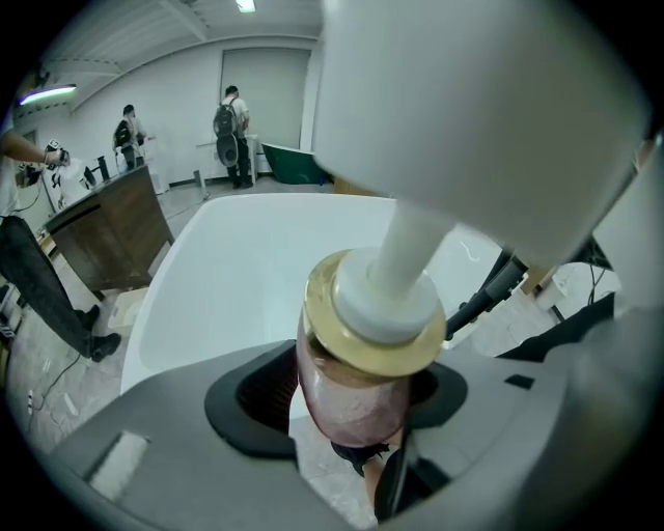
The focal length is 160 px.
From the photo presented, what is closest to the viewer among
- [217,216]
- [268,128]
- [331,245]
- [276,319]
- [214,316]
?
[214,316]

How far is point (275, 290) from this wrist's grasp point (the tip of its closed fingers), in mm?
732

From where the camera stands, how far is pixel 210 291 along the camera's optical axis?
39.9 cm

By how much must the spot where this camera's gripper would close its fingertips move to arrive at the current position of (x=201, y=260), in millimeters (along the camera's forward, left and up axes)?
(283, 410, 64)

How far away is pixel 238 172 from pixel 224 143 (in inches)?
21.96

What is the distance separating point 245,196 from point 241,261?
285 millimetres

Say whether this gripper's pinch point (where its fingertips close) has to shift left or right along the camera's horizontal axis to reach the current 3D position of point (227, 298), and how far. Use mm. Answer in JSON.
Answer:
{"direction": "left", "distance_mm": 382}

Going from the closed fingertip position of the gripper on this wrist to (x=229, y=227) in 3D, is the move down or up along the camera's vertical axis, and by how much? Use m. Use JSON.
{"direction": "up", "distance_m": 0.207}

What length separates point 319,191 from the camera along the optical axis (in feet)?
7.991

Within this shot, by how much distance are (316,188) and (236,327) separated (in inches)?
101.57

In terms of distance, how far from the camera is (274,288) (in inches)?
30.28

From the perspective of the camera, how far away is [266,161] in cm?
251.3

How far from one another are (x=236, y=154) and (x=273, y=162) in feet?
2.065

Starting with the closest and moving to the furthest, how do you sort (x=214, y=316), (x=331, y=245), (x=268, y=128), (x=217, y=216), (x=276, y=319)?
(x=214, y=316) → (x=217, y=216) → (x=276, y=319) → (x=331, y=245) → (x=268, y=128)

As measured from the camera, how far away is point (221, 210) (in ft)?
1.786

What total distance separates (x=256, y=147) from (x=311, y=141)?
1.077 metres

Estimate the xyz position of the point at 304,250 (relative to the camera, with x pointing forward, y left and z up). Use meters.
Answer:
(0.779, 0.149, 0.071)

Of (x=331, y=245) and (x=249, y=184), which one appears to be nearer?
(x=331, y=245)

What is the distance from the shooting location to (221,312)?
425 mm

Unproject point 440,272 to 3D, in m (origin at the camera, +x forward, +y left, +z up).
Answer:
(0.958, -0.732, -0.054)

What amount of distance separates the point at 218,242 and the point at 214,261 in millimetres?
91

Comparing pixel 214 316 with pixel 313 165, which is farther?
pixel 313 165

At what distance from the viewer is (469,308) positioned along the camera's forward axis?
0.217 meters

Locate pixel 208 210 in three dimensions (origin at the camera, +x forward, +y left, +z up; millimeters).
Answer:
(488, 483, 209)

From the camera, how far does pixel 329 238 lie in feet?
2.589

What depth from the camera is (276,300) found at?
748mm

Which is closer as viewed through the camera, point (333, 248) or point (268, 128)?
point (333, 248)
